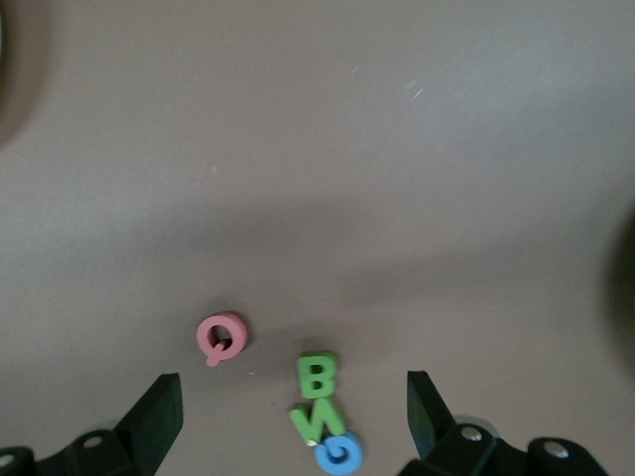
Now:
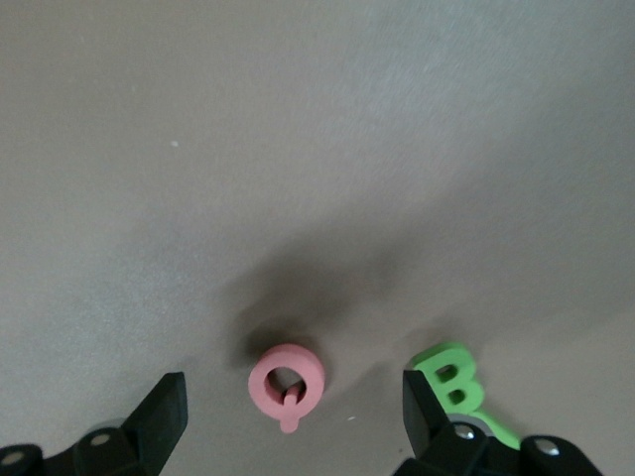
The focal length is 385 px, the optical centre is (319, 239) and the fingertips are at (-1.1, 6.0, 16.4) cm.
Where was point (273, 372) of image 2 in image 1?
[216, 327]
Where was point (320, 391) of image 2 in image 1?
[240, 348]
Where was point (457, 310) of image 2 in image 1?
[339, 335]
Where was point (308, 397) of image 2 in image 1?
[230, 349]
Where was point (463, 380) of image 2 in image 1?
[325, 377]
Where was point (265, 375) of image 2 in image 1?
[210, 327]
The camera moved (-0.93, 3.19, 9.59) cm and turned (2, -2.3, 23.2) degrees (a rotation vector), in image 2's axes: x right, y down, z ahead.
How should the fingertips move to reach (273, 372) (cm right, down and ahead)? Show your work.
Same point in image 1: (216, 327)
Lens distortion: small
Corrected for the turn = (216, 327) rotated by (-2, 2.3, -23.2) degrees = (277, 371)
Disparity in x = 277 − 273 = 4 px, too small to triangulate
Depth by eye ≈ 17.8 cm
Right of the camera = (x − centre x) × depth ÷ focal length = (273 − 319) × 17.8 ÷ 385 = -2.1 cm
Down from the camera = (y − centre y) × depth ÷ focal length = (372 − 239) × 17.8 ÷ 385 = 6.1 cm
Offset = (right, down, depth) − fingertips = (-2.1, 6.1, 17.8) − (-1.1, 6.0, 16.4) = (-1.0, 0.1, 1.4) cm
Would closing now pinch that exact spot? maybe
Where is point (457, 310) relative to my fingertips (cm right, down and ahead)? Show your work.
Same point in image 1: (339, 335)
Lens distortion: small
Corrected for the turn = (339, 335) rotated by (-2, 2.3, -23.2) degrees = (394, 331)
Disparity in x = 394 − 457 = -63 px
Pixels from centre = 394 − 319 = 75 px
Depth = (focal length × move right − pixels from centre × move ahead) ÷ disparity = (385 × (-0.93) − 75 × 9.59) ÷ (-63) = (-358.05 − 719.25) ÷ (-63) = -1077.3 ÷ (-63) = 17.1 cm
Right of the camera = (x − centre x) × depth ÷ focal length = (457 − 319) × 17.1 ÷ 385 = 6.1 cm
Down from the camera = (y − centre y) × depth ÷ focal length = (310 − 239) × 17.1 ÷ 385 = 3.2 cm
Offset = (right, down, depth) − fingertips = (6.1, 3.2, 17.1) − (-1.1, 6.0, 16.4) = (7.2, -2.8, 0.7) cm
Would closing now pinch that exact spot? no
